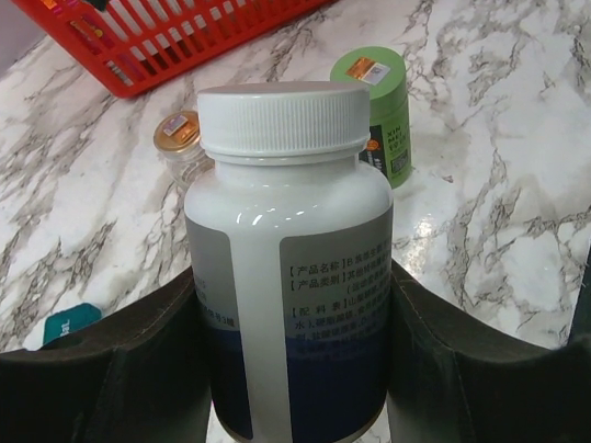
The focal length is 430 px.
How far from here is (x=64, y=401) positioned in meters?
0.058

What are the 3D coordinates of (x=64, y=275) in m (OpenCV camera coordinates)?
(-0.205, 0.048, 0.393)

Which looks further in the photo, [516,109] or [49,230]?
[49,230]

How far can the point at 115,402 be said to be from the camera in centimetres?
7.1

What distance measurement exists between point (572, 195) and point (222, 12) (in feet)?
1.205

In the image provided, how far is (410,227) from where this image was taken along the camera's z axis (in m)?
0.328

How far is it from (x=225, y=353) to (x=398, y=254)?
0.239 meters

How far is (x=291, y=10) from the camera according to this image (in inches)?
18.40

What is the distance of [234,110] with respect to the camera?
8.3cm

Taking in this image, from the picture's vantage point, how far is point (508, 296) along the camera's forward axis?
0.935 feet

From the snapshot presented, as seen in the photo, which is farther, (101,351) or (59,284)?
(59,284)

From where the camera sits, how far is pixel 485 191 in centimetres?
32.6

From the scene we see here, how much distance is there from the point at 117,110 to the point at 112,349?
1.549 ft

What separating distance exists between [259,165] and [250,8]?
42.1cm

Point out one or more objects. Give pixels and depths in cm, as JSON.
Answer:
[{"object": "white pill bottle", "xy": [290, 261], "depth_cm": 8.5}]

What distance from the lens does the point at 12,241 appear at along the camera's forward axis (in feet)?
1.407

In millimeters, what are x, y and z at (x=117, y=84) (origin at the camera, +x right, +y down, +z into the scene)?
(-188, -145, 461)

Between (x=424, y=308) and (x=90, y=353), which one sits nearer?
(x=90, y=353)
